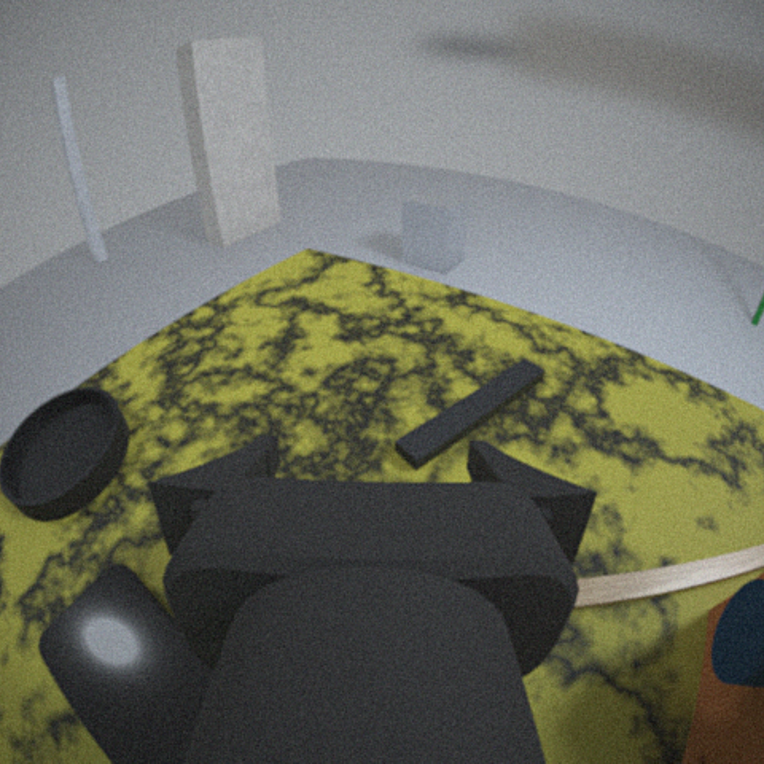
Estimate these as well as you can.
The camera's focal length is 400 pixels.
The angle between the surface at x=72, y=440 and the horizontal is 0°.
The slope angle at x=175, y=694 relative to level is 0°.
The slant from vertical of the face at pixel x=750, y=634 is 0°.
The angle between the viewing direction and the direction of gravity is 49°.
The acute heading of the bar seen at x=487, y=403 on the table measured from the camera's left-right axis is 38°.
